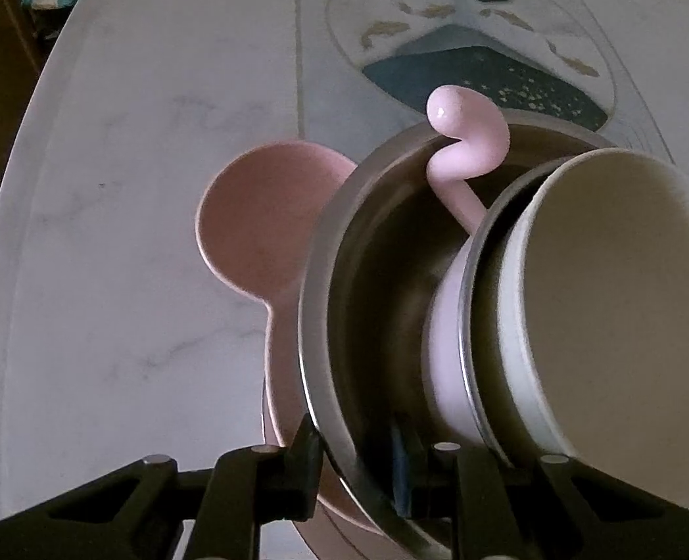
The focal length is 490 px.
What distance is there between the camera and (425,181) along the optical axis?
171 millimetres

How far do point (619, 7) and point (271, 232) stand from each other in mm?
489

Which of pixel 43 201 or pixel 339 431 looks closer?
pixel 339 431

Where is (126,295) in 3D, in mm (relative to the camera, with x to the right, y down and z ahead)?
(-109, 7, 230)

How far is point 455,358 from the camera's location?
12.4 centimetres

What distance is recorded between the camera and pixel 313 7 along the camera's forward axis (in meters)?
0.341

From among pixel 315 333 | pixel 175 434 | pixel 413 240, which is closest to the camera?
pixel 315 333

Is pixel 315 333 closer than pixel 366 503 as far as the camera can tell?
No

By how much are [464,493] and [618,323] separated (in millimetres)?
97

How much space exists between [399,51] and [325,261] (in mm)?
239

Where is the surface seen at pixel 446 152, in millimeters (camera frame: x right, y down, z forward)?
(34, -43, 160)

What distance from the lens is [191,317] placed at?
9.04 inches

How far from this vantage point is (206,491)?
8.0cm

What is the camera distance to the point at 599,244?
0.143 metres

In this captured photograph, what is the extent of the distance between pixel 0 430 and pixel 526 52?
0.437 meters

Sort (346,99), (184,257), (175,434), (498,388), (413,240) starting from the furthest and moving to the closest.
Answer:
(346,99) > (184,257) > (175,434) > (413,240) > (498,388)

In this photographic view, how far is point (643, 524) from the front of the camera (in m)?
0.060

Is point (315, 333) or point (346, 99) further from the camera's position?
point (346, 99)

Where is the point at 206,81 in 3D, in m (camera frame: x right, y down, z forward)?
(-0.091, -0.130, 0.296)

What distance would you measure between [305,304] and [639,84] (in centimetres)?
39.2

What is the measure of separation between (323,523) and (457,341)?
0.092 meters

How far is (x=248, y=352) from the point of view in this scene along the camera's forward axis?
8.89 inches

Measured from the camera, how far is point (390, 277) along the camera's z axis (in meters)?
0.167
